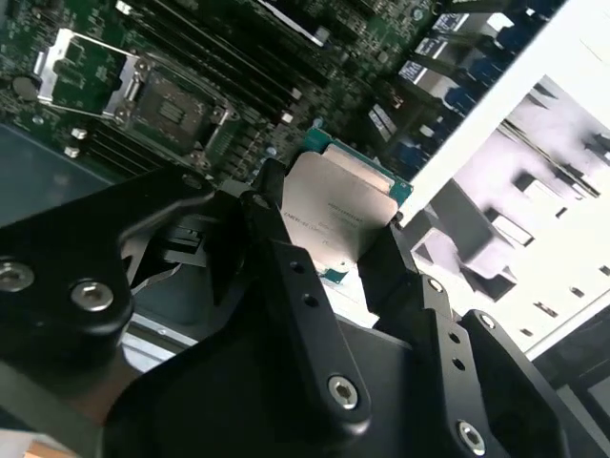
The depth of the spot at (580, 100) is 0.344 metres.
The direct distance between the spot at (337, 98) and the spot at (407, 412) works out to 0.300 metres.
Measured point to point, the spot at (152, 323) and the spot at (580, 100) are 0.413 metres apart.
